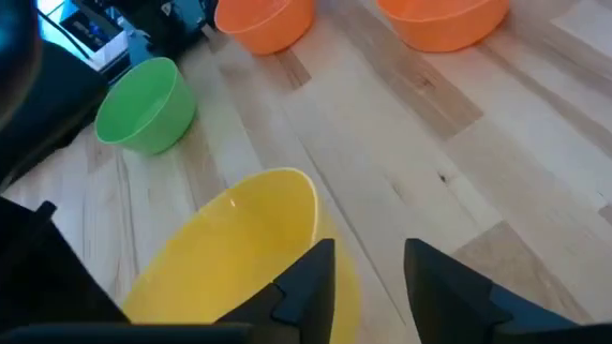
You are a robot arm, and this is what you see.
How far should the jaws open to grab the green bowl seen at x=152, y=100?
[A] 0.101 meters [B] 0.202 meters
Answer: [A]
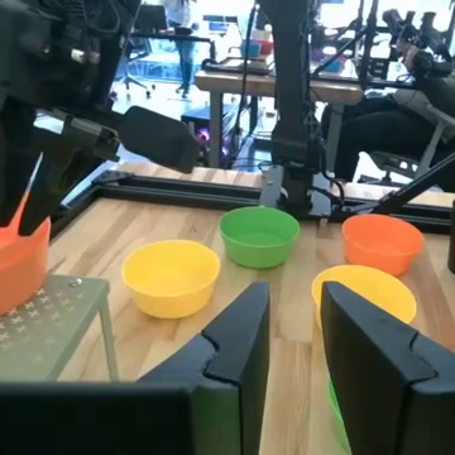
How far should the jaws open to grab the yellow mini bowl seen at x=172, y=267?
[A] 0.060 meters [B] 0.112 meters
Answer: [B]
